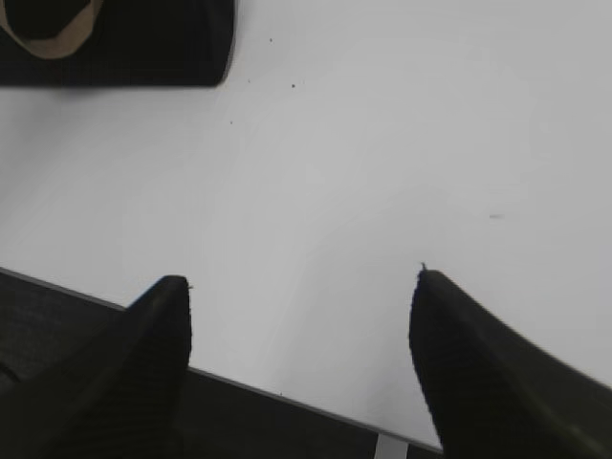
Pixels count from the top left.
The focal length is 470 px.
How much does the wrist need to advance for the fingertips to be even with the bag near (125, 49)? 31.4 centimeters
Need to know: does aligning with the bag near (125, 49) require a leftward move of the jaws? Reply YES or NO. YES
